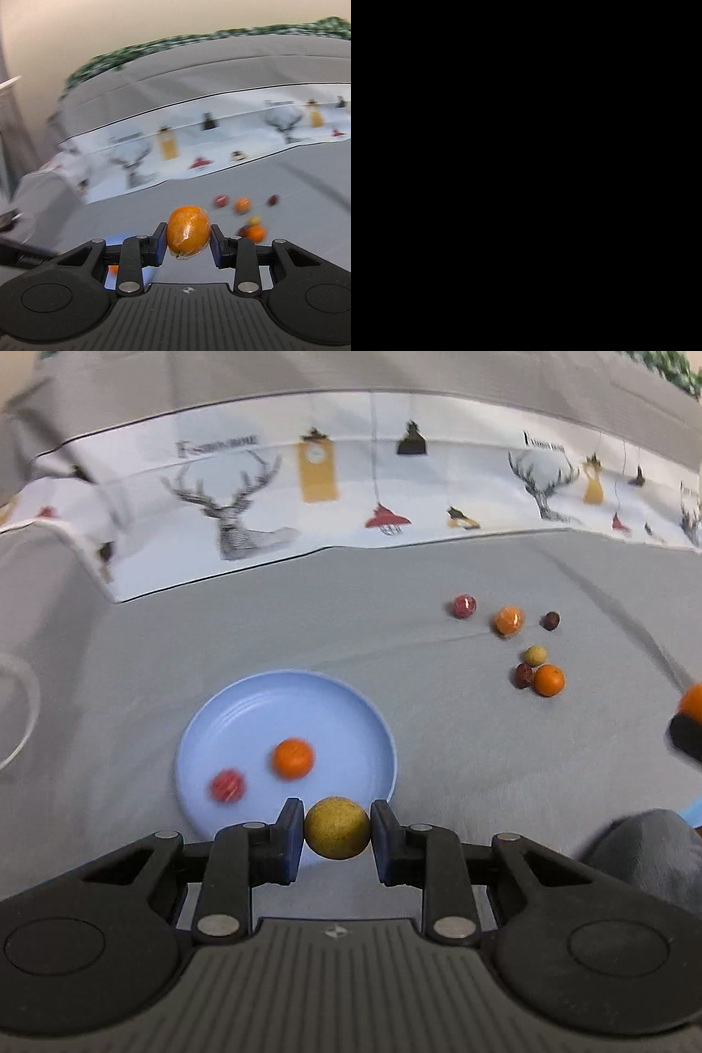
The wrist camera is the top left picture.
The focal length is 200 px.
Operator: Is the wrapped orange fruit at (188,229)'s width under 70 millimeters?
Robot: Yes
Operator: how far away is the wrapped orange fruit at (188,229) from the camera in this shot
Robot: Approximately 12 centimeters.
